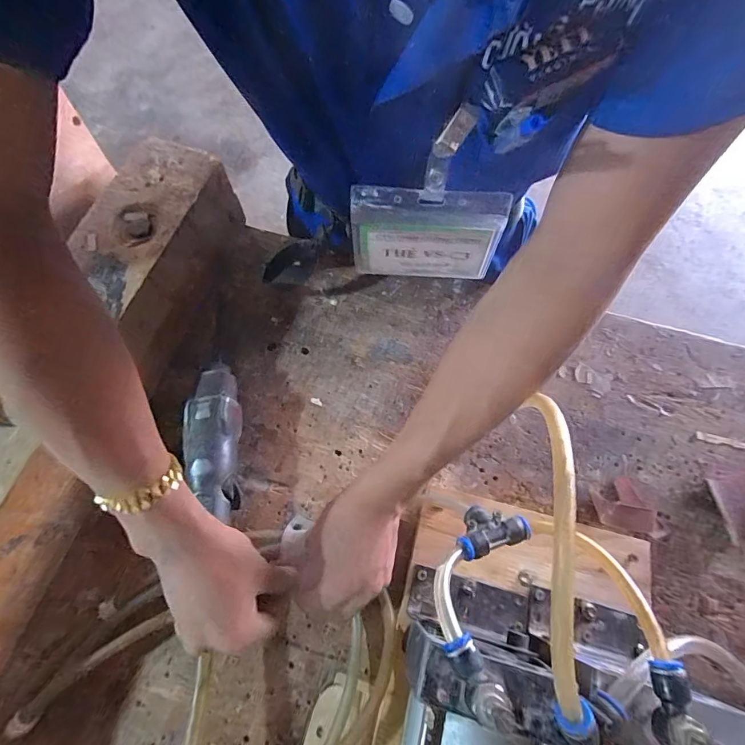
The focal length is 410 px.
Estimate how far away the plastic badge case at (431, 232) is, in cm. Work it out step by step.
Endpoints: (349, 215), (507, 223)
Physical size ≈ 11.2 cm
Size in pixels = √((507 - 349)² + (223 - 215)²) = 158 px
Depth = focal length · physical size / size in pixels = 410 · 11.2 / 158 = 29.1 cm
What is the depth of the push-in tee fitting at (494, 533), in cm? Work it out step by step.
Endpoints: (459, 537), (530, 537)
Physical size ≈ 5.5 cm
Size in pixels = 530 - 459 = 71 px
Depth = focal length · physical size / size in pixels = 410 · 5.5 / 71 = 31.8 cm
